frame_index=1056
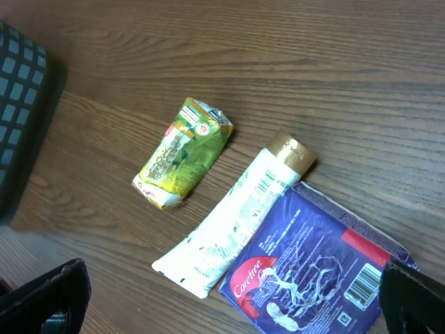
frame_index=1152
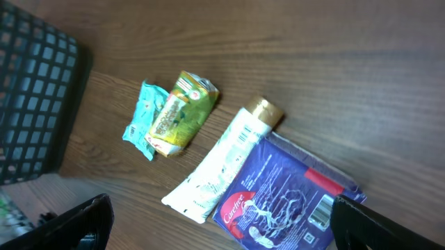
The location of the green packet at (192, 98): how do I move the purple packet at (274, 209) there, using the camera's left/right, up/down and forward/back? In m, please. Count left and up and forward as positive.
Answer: [0.098, 0.129, 0.080]
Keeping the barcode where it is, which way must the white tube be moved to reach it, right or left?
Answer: right
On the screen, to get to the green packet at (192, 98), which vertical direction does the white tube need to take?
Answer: up
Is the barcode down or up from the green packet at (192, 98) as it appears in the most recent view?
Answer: down
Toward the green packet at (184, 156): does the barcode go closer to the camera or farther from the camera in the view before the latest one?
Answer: farther
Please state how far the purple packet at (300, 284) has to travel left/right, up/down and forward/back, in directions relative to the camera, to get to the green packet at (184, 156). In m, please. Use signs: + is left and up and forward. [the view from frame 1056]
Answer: [0.113, 0.109, 0.108]
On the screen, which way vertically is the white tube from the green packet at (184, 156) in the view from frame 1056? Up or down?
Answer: down
